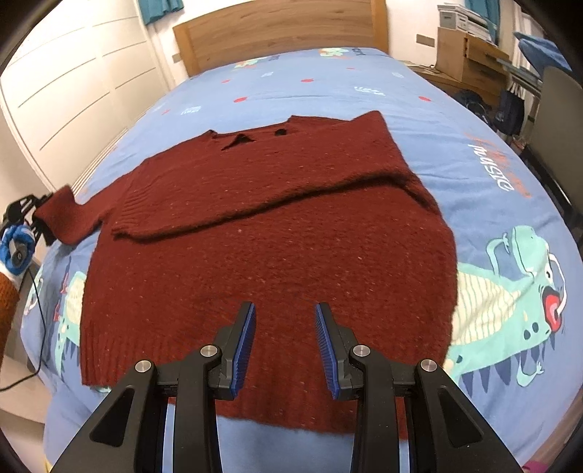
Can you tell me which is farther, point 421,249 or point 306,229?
point 306,229

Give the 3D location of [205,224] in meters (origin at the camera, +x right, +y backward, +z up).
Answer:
(-0.100, -0.258, 0.030)

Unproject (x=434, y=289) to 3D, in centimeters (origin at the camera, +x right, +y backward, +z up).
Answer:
(13.0, -16.8, -3.6)

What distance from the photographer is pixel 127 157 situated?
1.620 ft

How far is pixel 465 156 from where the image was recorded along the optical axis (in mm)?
295

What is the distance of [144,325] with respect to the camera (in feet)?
0.675

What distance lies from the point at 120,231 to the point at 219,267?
0.655 feet

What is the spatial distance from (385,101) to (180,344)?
652 mm

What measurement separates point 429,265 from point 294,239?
136 millimetres

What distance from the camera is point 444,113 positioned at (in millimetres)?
407

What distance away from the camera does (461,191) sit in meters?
0.249

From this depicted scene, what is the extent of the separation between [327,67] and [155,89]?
1465 millimetres

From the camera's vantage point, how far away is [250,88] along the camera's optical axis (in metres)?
0.638

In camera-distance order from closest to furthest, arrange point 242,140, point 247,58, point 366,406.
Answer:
point 366,406, point 242,140, point 247,58

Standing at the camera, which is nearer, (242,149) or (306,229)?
(306,229)

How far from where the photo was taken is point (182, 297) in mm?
215

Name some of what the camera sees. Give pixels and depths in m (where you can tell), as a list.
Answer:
- desk (470,54)
- sweater (269,233): 0.237 m
- headboard (280,32)
- bed (491,233)

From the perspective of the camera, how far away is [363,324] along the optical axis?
0.569 feet
